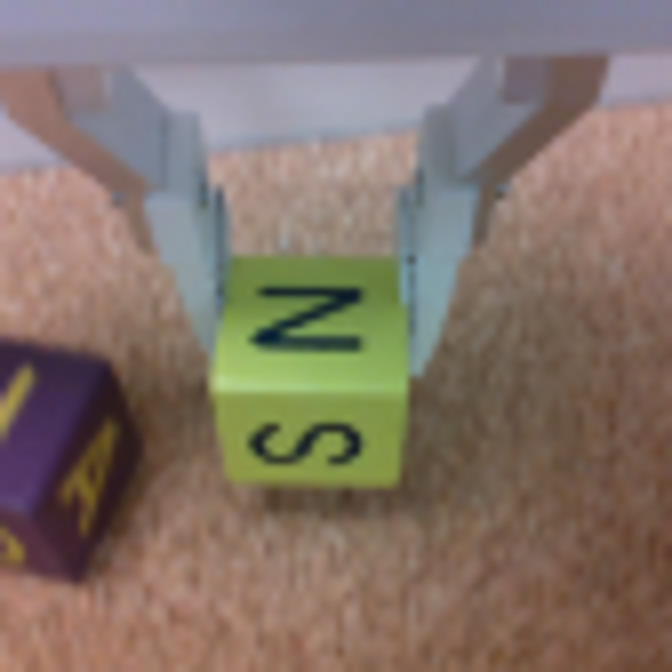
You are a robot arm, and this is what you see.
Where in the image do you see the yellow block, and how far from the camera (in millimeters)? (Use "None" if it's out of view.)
(308, 380), 153 mm
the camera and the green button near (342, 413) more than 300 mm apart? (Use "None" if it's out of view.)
None
